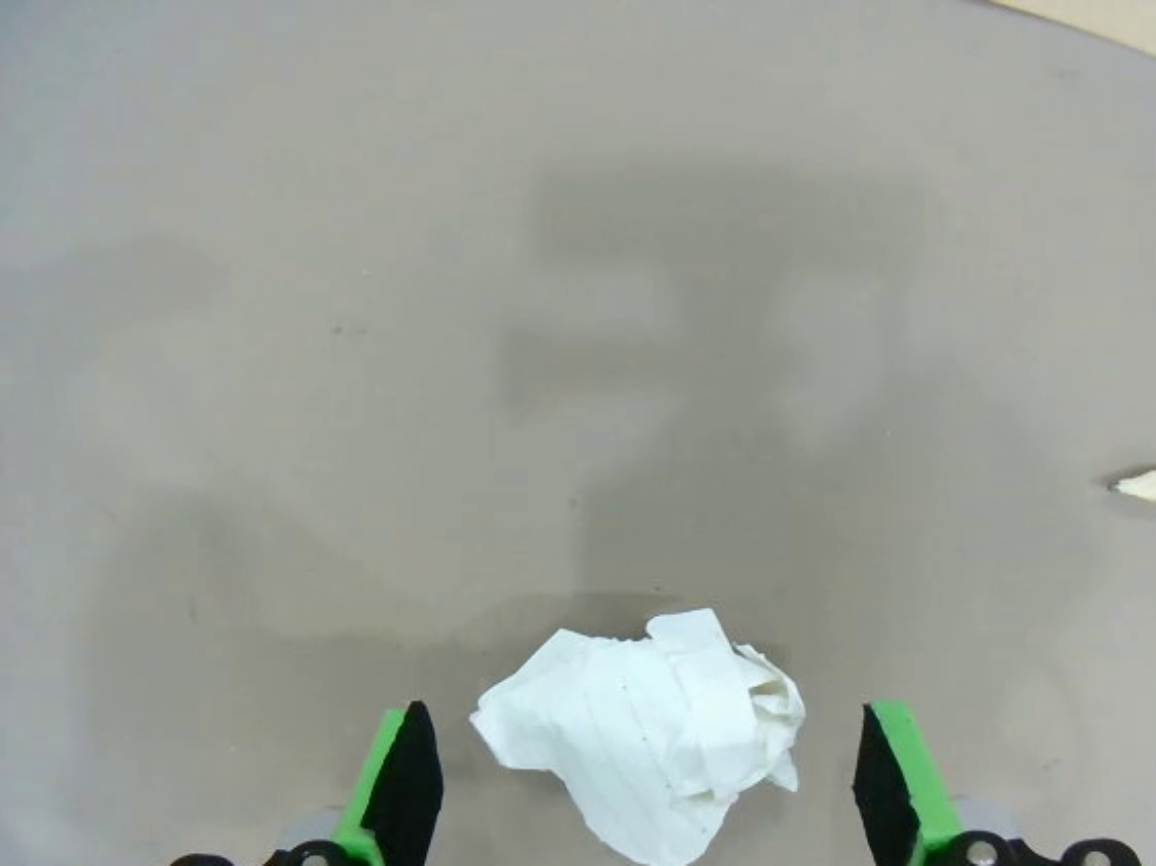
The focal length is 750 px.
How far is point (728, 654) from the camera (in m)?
0.138
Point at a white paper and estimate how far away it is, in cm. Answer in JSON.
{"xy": [656, 726], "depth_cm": 13.0}
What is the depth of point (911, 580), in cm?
15.6
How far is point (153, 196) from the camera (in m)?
0.139
